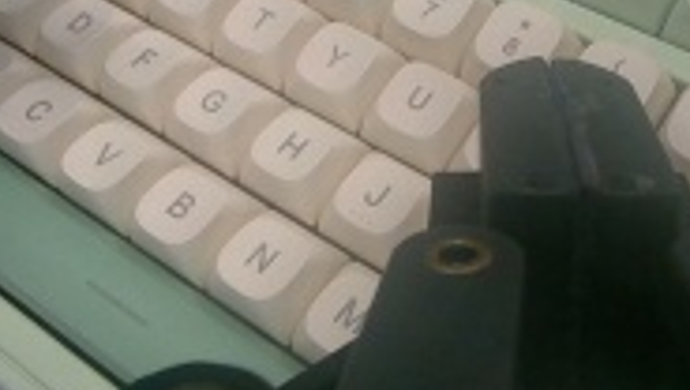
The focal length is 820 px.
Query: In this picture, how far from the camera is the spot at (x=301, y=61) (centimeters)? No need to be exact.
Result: 16 centimeters
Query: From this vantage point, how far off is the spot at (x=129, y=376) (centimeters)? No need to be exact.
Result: 14 centimeters
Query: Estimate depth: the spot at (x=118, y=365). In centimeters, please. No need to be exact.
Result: 14 centimeters
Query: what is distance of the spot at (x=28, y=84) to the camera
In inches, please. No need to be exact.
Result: 7 inches
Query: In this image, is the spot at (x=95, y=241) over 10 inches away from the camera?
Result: No
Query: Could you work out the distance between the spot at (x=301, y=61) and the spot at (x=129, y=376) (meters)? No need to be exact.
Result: 0.06 meters
